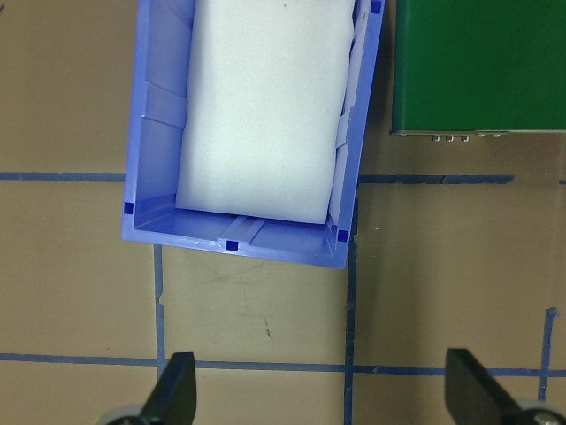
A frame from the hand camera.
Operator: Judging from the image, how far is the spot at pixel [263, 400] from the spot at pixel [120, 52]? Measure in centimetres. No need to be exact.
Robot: 46 centimetres
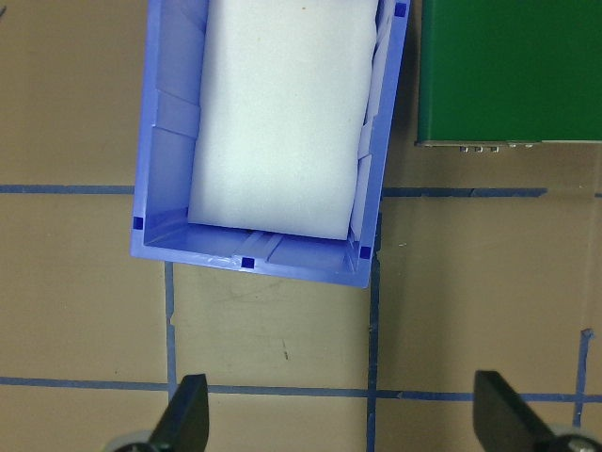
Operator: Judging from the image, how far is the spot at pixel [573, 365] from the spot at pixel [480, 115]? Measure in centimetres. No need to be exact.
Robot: 31 centimetres
